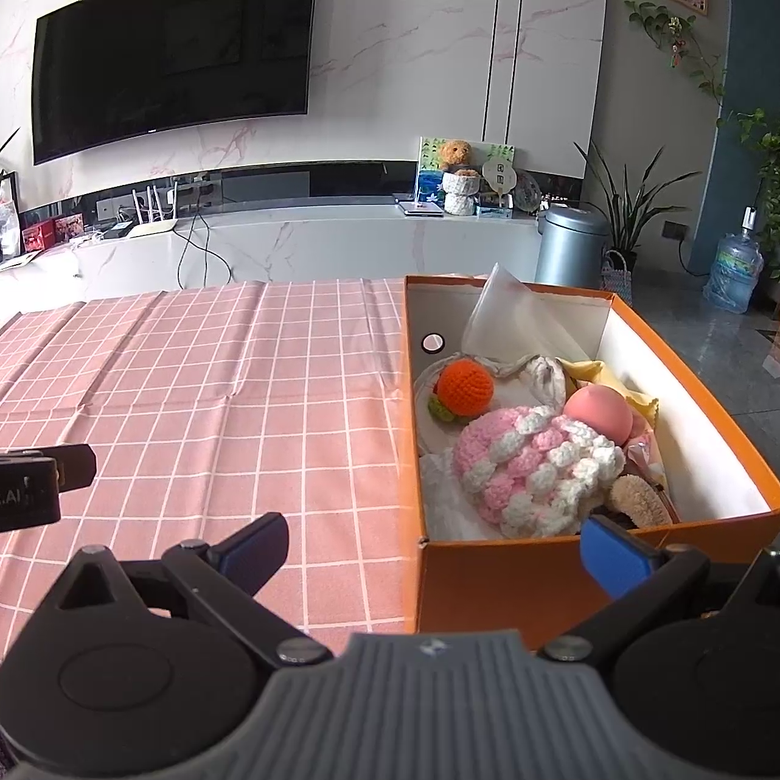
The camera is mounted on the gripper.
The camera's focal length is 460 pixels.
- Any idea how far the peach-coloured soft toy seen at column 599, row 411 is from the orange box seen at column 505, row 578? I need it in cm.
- 16.2 cm
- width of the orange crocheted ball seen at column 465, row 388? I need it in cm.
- 4.2 cm
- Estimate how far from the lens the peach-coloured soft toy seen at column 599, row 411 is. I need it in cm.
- 30.2 cm
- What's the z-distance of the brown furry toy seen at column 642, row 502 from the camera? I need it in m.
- 0.233 m
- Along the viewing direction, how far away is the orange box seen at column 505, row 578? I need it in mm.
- 183 mm
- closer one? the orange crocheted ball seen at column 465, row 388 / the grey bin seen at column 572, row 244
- the orange crocheted ball
